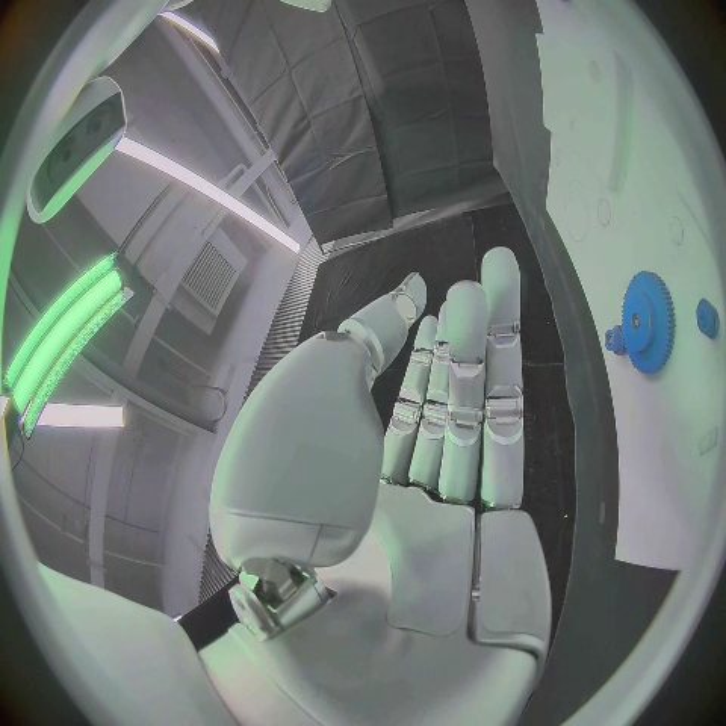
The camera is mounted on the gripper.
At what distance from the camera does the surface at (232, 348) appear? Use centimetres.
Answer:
About 155.8 cm
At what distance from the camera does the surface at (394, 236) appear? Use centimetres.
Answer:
About 120.9 cm
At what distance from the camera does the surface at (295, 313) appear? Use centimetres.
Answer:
About 138.2 cm
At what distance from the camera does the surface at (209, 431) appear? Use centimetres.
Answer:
About 123.3 cm
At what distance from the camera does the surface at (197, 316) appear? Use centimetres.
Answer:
About 141.7 cm
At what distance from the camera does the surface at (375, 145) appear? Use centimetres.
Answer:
About 89.4 cm
